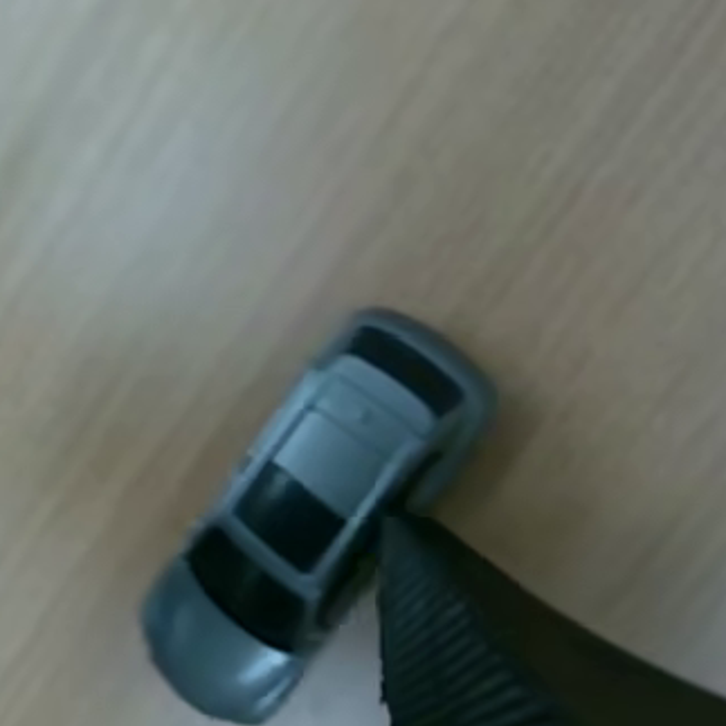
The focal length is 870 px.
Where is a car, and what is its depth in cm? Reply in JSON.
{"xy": [320, 515], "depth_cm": 11.4}
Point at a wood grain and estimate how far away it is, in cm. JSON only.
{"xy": [524, 32], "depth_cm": 12.8}
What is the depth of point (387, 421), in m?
0.113
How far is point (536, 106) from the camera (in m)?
0.127
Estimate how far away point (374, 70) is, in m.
0.135
